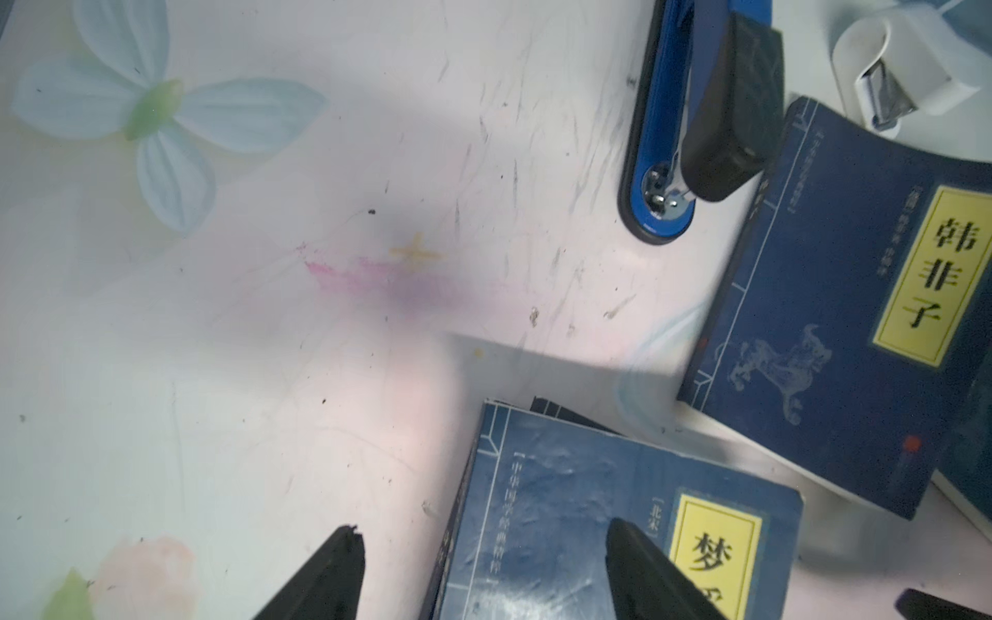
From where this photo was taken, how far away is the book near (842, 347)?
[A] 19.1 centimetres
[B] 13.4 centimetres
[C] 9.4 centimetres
A

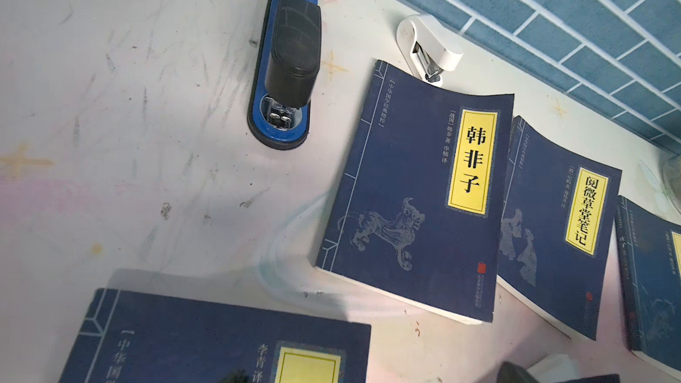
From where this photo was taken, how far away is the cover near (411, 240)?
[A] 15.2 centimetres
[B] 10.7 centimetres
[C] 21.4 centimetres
C

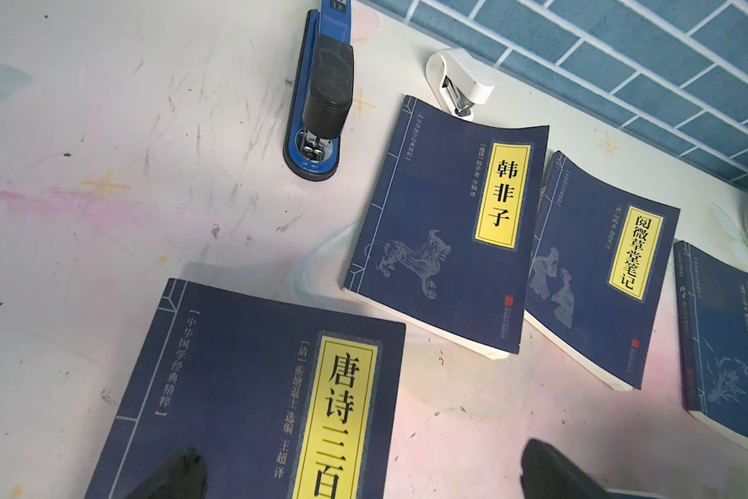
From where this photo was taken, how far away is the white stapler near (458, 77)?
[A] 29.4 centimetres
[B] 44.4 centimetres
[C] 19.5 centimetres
A

